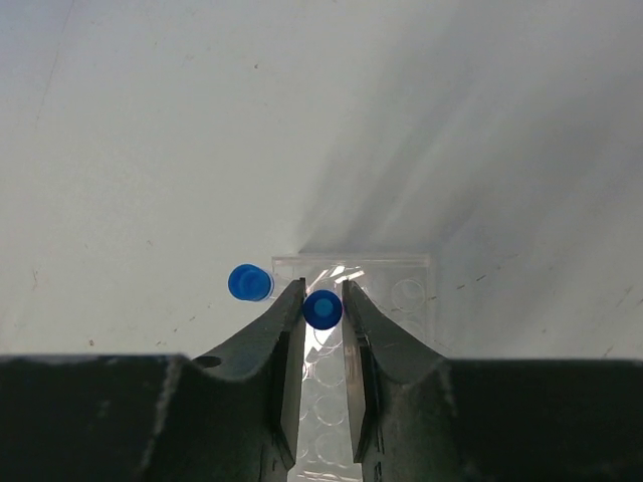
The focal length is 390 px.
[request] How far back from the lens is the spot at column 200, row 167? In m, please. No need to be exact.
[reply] Approx. 0.24 m
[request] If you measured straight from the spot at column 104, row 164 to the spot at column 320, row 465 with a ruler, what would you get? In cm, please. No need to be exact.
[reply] Approx. 24 cm
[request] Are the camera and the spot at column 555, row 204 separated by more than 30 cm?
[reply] No
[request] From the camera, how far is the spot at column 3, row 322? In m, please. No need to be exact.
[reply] Approx. 0.30 m
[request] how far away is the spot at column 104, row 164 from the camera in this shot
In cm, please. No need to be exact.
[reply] Approx. 27 cm
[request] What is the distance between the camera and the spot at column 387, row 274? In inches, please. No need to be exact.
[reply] Approx. 8 in
